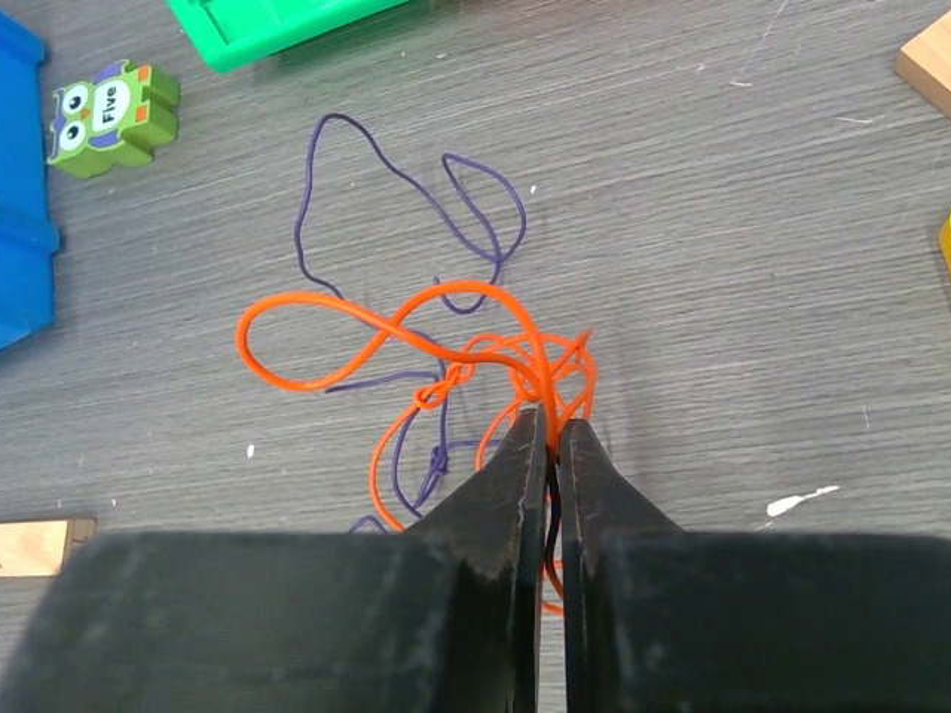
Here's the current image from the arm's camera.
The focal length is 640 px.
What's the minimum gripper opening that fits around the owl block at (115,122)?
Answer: 7.1 centimeters
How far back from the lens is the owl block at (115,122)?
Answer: 33.7 centimeters
